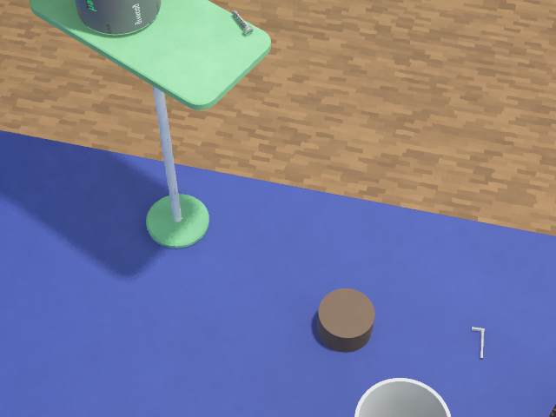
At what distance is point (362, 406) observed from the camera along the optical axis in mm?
804

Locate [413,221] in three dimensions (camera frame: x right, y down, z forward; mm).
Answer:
(140, 13, 1007)

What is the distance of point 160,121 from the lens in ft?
2.844

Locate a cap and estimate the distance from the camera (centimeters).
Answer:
(346, 320), 90.8 centimeters

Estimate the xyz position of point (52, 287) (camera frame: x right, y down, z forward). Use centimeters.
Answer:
(-22.1, 7.8, 96.1)

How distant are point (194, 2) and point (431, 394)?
0.373 meters

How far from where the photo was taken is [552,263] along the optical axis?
3.209ft

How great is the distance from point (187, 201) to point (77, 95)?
41.75 inches

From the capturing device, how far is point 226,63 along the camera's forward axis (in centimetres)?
74.5

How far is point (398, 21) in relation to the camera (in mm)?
2122

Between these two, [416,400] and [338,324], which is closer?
[416,400]

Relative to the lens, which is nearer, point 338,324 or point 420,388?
point 420,388

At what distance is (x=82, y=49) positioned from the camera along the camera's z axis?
6.797 ft

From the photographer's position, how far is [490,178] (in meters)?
1.879

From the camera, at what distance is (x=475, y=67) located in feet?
6.708

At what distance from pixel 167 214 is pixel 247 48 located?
0.293 m

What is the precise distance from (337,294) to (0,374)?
1.056 ft

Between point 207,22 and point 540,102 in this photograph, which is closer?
point 207,22
